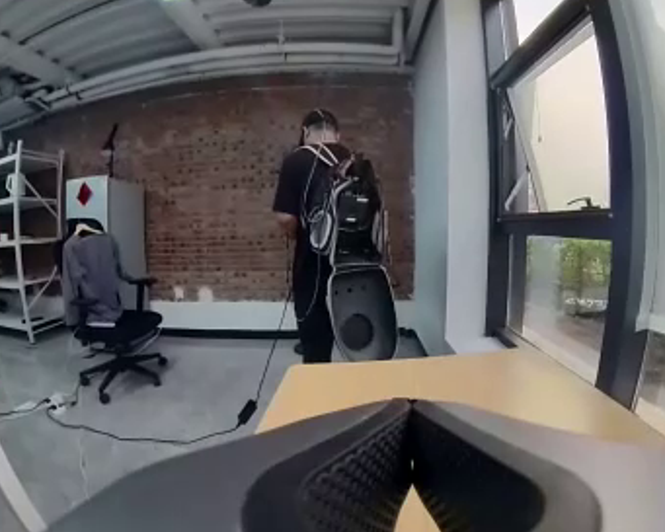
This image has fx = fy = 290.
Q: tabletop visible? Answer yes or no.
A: Yes.
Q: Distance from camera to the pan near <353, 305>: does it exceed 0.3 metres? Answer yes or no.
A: Pan not visible.
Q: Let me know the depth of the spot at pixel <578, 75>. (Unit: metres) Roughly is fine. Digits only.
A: 0.8
